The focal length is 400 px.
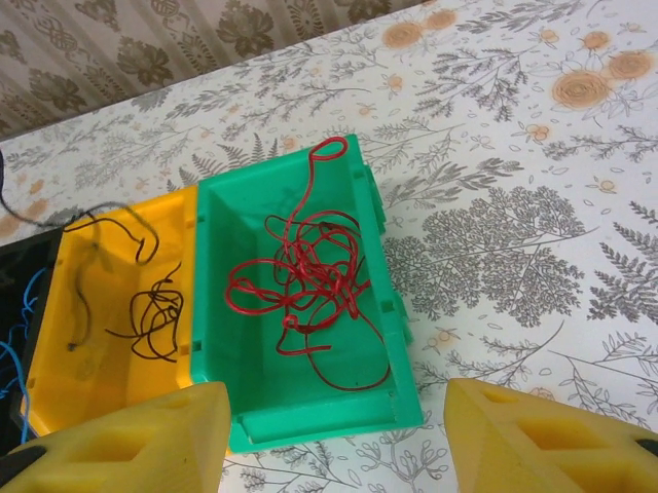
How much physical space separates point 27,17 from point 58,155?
0.152 metres

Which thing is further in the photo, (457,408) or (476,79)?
(476,79)

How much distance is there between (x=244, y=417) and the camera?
0.239 metres

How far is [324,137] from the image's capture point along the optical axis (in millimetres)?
382

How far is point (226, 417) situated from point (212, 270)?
6.98 inches

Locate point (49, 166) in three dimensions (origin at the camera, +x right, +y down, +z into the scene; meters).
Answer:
(-0.354, -0.100, 0.498)

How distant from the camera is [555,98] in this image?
1.069 ft

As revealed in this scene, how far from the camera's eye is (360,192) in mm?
247

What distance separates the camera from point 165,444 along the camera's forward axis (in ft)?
0.212

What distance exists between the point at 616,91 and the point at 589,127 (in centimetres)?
4.0

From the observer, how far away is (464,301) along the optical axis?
0.908 feet

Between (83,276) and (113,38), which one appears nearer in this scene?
(83,276)

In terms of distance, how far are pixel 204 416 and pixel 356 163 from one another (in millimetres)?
204

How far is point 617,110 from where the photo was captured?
30.5 cm

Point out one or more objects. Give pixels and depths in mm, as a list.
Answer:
- green bin [319, 423]: 235 mm
- yellow bin [103, 380]: 301 mm

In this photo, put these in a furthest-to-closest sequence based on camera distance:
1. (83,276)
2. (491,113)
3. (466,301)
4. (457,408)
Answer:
(491,113)
(83,276)
(466,301)
(457,408)

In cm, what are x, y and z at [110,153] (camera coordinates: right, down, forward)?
(-26.3, -11.0, 47.2)

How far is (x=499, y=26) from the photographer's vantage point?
37.8cm
